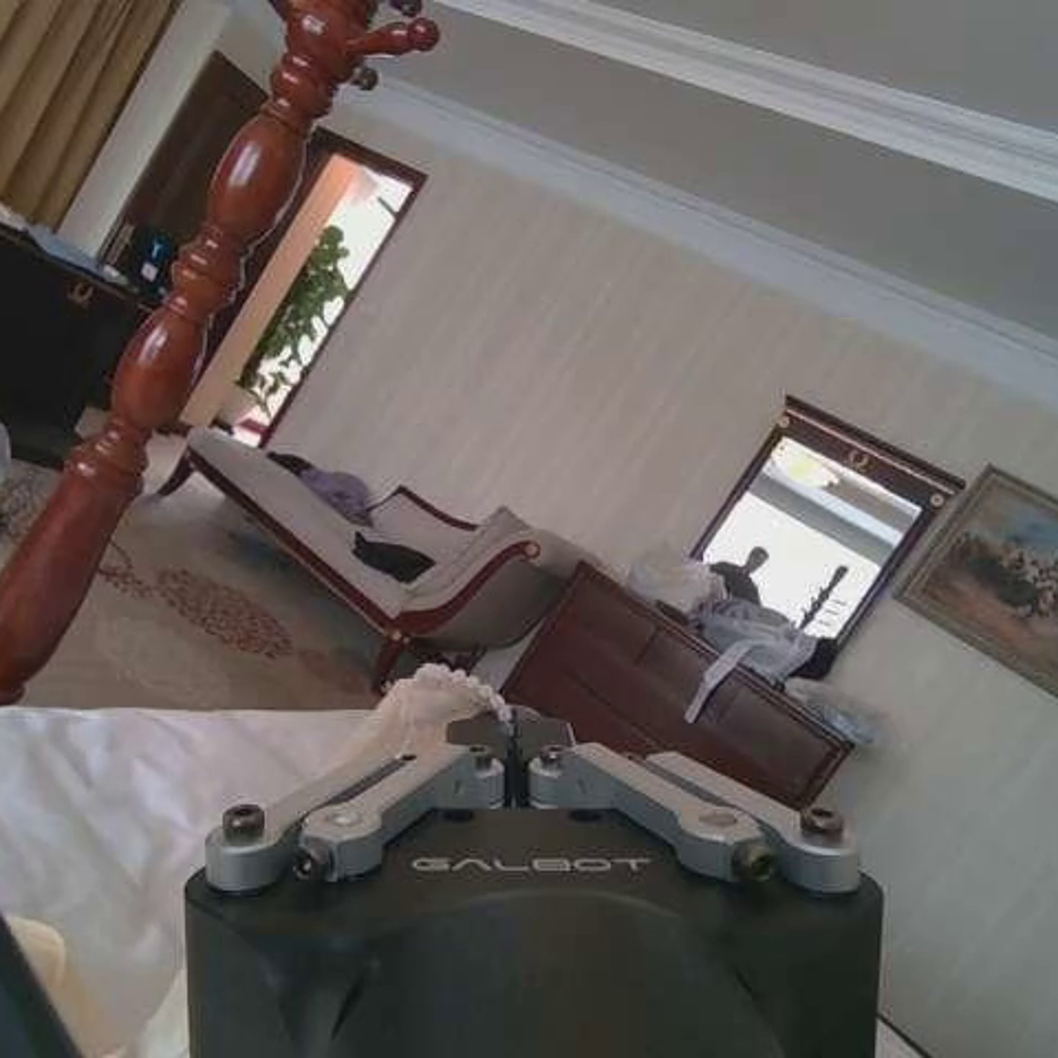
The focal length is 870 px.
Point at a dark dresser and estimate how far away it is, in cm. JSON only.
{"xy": [613, 666], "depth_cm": 328.1}
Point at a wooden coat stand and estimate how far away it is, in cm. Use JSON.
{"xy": [40, 589], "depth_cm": 99.0}
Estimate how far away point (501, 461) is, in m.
4.223
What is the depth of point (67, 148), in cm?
474.0
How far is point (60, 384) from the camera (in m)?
3.585
